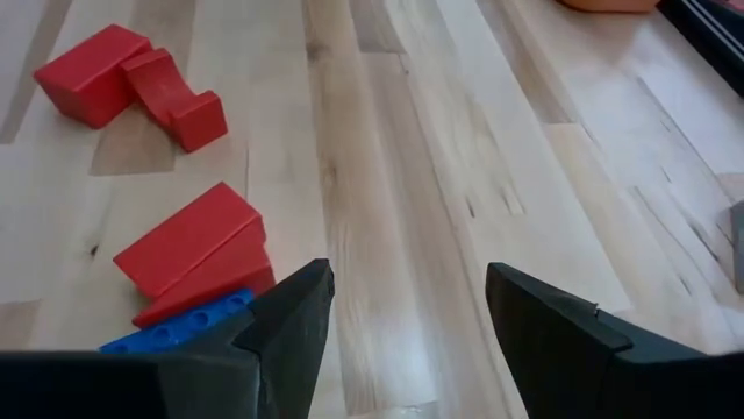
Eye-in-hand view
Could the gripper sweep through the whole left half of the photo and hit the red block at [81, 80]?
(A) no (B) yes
(B) yes
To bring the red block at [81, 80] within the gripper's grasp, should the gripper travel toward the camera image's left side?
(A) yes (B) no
(A) yes
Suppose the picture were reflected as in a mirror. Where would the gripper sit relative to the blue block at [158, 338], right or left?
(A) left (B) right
(A) left
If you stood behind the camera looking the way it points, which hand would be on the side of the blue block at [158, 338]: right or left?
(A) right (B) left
(B) left
